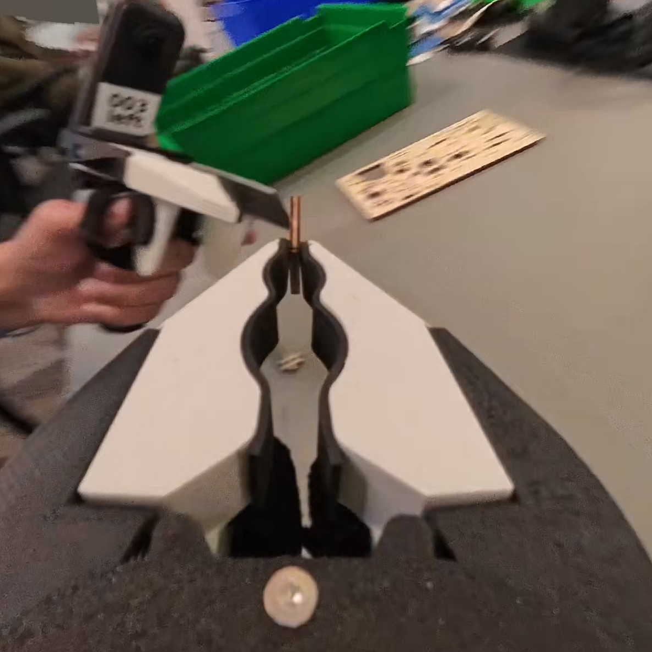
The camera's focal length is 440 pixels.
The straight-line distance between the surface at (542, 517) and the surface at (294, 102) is 18 in.
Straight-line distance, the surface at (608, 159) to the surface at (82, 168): 15 in.
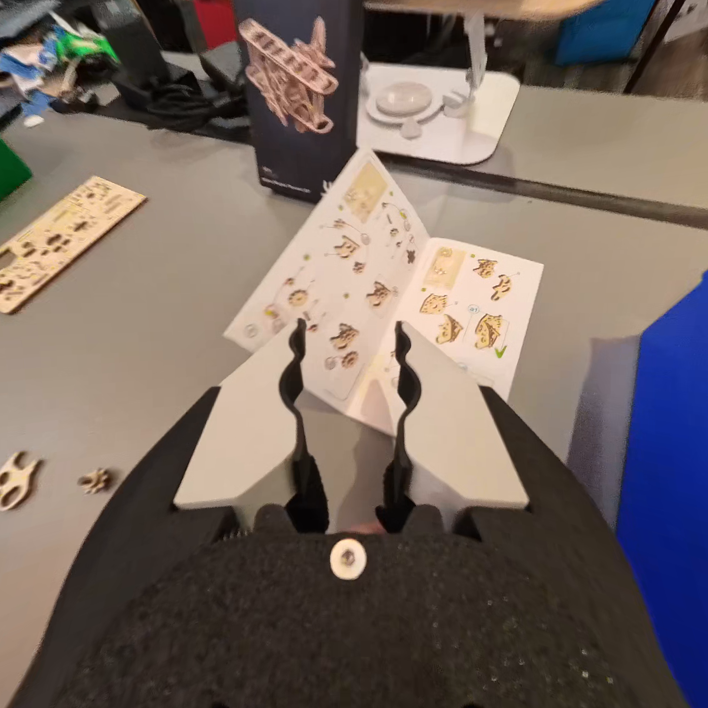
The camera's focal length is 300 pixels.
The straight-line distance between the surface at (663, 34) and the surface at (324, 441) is 71 in.
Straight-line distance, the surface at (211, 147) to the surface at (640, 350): 18 in.
